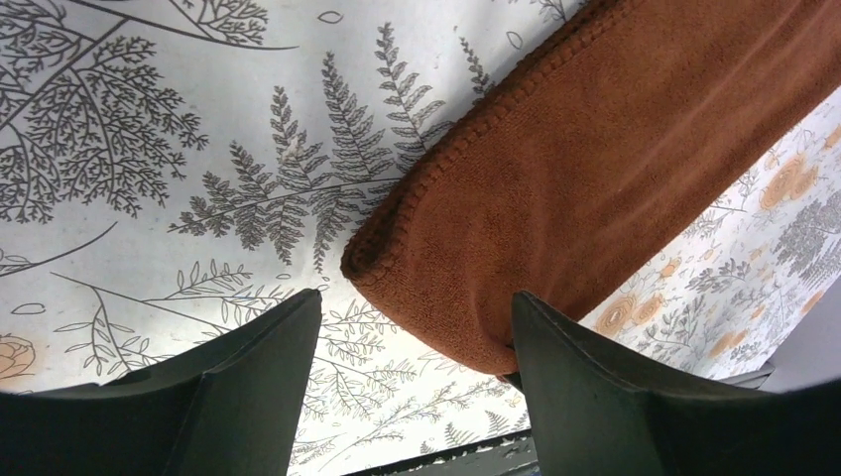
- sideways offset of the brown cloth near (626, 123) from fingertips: right: 9 cm
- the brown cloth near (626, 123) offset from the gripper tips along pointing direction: 7 cm
